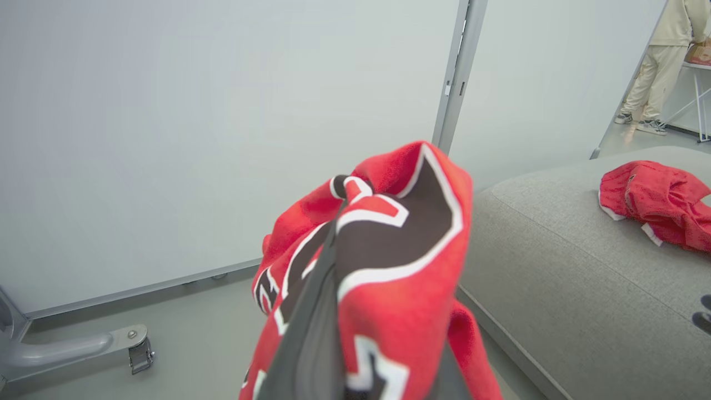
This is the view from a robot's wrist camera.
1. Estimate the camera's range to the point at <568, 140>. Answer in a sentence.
From the lens, the point at <568, 140> is about 42.2 inches away.
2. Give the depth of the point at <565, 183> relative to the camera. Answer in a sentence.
From where the picture was taken, the point at <565, 183> is about 21.0 inches away.
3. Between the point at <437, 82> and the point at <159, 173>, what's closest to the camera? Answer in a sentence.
Between the point at <437, 82> and the point at <159, 173>, the one that comes first in depth is the point at <159, 173>.
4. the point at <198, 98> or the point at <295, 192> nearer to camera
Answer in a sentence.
In the comparison between the point at <198, 98> and the point at <295, 192>, the closer to the camera is the point at <198, 98>.
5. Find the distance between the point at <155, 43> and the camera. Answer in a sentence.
In this image, the depth of the point at <155, 43> is roughly 15.4 inches.
